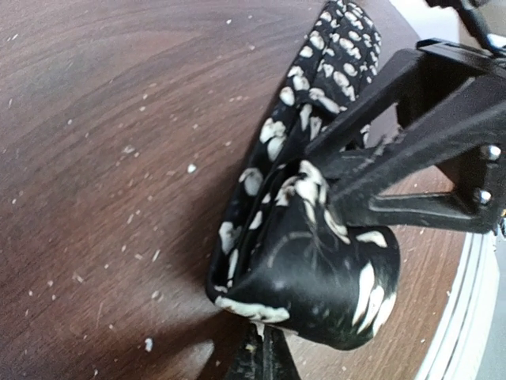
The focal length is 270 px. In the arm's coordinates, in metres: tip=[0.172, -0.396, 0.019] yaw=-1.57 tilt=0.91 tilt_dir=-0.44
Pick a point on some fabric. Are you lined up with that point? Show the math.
Fabric: at (299, 272)
Where the gripper would land if lowered straight down: (263, 333)
Error right in the picture ≈ -0.007 m, after correcting for the viewing angle (in raw pixels, the point is right of the landing spot)
Error up in the picture ≈ 0.021 m
Picture right, in the arm's axes = (cos(yaw), sin(yaw)) = (cos(-1.57), sin(-1.57)) = (0.001, -1.000)
Picture up, in the arm's axes = (-sin(yaw), cos(yaw)) = (1.000, 0.001)
Move = error right × picture right + error up × picture up = -0.007 × (0.001, -1.000) + 0.021 × (1.000, 0.001) = (0.021, 0.007) m
Goal = tip + move = (0.172, -0.396) + (0.021, 0.007) = (0.193, -0.389) m
Length of the move = √(0.021² + 0.007²) = 0.022 m
Lined up (within 0.02 m)? 0.022 ≥ 0.02, so no
